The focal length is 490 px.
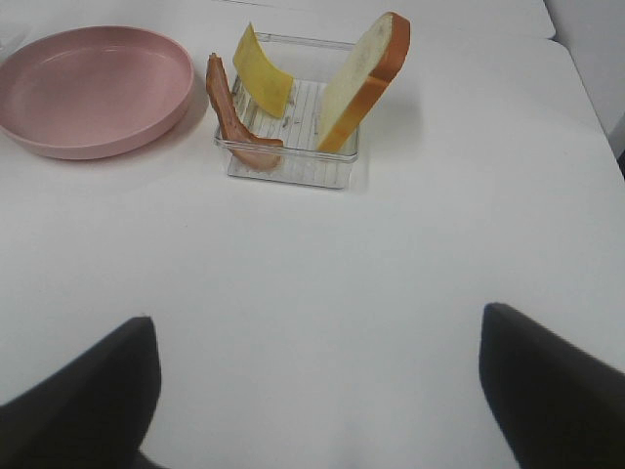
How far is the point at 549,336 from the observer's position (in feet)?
0.327

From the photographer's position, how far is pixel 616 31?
548mm

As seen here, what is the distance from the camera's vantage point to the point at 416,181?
0.489 m

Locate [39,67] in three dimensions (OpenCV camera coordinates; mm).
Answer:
(-303, -164, 547)

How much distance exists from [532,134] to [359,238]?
253 mm

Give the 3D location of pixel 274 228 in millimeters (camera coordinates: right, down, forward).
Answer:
(-34, 11, 441)

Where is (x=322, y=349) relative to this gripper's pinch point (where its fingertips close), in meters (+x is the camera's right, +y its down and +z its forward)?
(0.008, 0.070, 0.250)

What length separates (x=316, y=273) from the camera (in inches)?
16.26

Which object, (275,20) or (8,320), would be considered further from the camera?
(275,20)

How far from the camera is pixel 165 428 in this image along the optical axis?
1.082ft

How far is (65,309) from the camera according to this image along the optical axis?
1.247 feet

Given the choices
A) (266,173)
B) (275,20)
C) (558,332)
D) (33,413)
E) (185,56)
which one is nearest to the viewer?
(33,413)

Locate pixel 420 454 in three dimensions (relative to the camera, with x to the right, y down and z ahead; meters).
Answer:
(0.072, 0.159, 0.328)

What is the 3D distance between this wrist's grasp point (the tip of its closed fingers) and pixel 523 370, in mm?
47

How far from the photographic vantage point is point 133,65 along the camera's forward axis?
1.875ft

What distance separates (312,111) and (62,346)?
337 millimetres

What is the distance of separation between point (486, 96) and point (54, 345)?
1.683ft

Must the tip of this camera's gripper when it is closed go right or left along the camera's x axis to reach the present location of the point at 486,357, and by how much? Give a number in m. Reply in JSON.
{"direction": "right", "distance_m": 0.041}

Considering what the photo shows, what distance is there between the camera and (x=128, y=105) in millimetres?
528

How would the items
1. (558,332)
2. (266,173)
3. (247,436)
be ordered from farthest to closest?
(266,173) → (558,332) → (247,436)

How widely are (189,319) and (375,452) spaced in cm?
16.6

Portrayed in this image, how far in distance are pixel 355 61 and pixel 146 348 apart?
0.417m

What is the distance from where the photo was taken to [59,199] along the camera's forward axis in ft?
1.469

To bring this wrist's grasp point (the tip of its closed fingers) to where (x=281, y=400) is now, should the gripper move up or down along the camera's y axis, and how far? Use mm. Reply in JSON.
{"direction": "down", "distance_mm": 99}

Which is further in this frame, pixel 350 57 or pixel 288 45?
pixel 288 45

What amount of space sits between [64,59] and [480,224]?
49.0cm

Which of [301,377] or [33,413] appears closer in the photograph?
[33,413]
